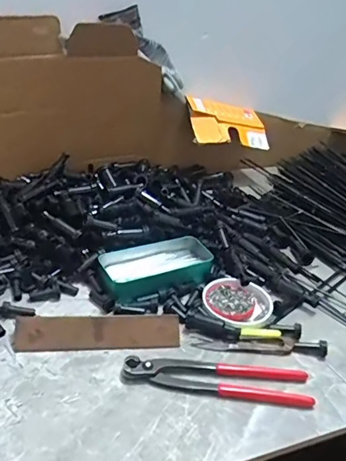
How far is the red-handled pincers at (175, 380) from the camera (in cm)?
47.6
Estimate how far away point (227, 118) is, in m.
0.857
